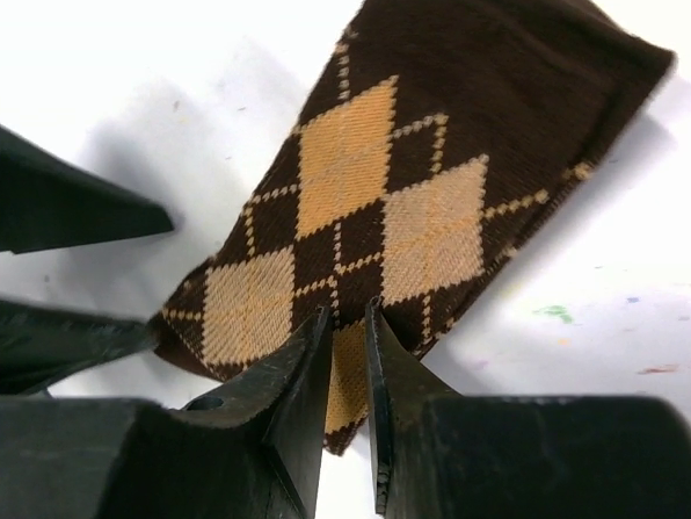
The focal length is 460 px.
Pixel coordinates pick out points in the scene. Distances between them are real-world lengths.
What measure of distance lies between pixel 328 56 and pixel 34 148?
112mm

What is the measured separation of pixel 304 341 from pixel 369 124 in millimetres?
68

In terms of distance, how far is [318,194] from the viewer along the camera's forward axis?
14.8cm

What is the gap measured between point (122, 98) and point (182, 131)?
0.127 ft

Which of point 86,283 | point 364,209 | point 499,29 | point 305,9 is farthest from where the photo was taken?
point 86,283

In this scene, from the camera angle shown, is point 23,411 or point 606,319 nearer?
point 23,411

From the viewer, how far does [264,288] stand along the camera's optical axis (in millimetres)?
159

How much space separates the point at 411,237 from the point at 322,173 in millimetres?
35

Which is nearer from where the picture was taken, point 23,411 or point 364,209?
point 23,411

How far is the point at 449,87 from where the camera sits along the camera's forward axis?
12.5cm

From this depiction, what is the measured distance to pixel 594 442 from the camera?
31 millimetres

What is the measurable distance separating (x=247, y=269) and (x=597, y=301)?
4.46 inches

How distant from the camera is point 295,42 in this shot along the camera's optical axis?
169 mm

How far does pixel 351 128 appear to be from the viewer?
140 mm

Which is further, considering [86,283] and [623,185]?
[86,283]

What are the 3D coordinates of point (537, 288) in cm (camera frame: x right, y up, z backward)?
(6.0, -0.9, -13.9)

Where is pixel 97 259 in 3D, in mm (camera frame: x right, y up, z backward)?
(-118, 0, -221)

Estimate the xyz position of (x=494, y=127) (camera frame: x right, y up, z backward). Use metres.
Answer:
(0.040, 0.036, -0.121)

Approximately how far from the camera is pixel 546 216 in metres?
0.12

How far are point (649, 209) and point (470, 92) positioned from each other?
2.41 inches

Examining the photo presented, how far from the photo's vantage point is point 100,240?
0.20 meters

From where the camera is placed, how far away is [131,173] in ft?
0.68

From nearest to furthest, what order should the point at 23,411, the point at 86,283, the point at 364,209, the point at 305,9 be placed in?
the point at 23,411 → the point at 364,209 → the point at 305,9 → the point at 86,283
